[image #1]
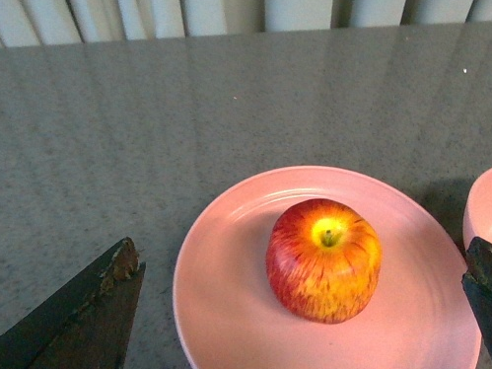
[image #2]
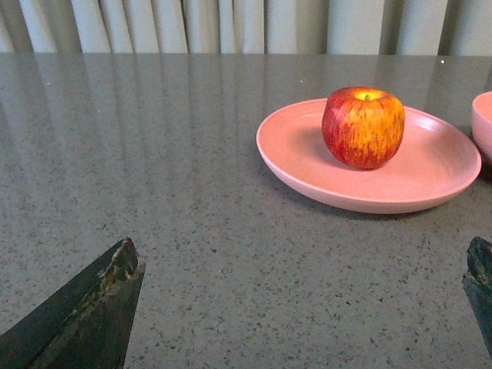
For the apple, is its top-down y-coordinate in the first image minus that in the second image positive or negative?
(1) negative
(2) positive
(2)
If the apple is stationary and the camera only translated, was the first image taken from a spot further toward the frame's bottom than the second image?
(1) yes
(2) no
(2)
